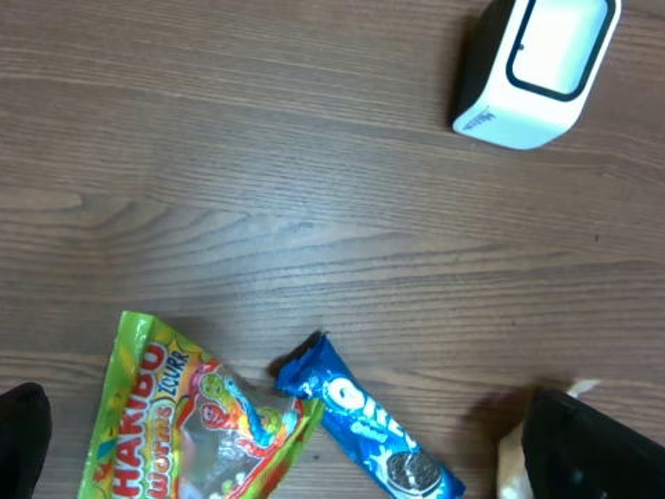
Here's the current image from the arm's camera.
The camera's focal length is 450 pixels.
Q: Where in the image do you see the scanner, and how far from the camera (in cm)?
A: [535, 69], 35 centimeters
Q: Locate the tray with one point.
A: not in the image
